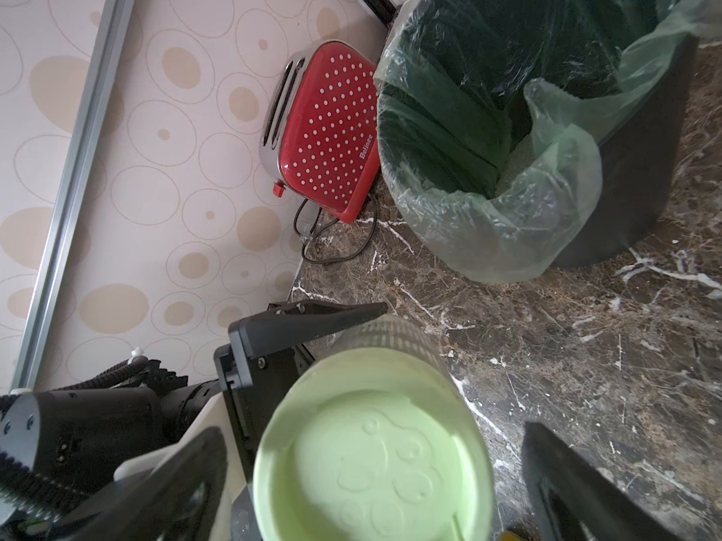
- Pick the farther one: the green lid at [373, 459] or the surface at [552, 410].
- The surface at [552, 410].
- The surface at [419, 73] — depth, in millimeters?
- Approx. 266 millimeters.
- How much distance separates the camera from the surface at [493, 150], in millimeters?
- Approx. 355 millimeters.
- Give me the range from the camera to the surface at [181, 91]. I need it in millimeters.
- Approx. 556 millimeters.
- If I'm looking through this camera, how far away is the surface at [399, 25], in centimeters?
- Approx. 25.2 centimeters.
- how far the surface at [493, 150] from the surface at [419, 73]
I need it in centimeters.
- Approx. 14.3 centimeters.
